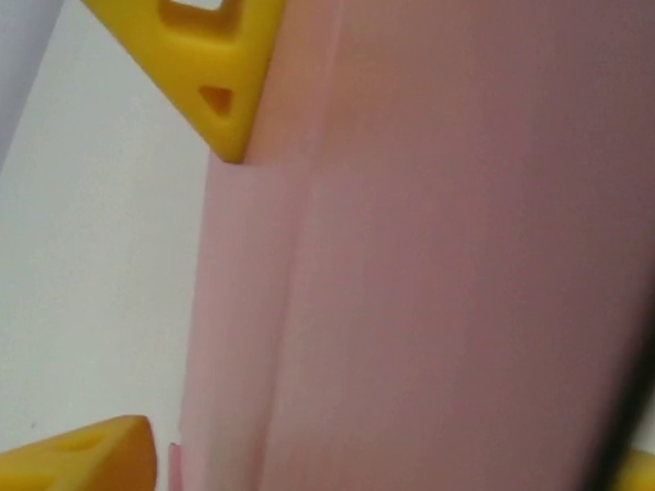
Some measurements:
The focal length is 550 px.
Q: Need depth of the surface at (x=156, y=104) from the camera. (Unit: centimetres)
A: 42.0 centimetres
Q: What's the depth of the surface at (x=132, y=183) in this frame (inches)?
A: 15.7 inches
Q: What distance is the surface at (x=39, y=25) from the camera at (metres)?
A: 0.583 metres
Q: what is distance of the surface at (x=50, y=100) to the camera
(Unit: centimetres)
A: 51.1 centimetres
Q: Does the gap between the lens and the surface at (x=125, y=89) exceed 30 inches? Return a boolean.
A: false
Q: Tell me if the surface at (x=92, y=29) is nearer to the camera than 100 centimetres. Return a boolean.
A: true
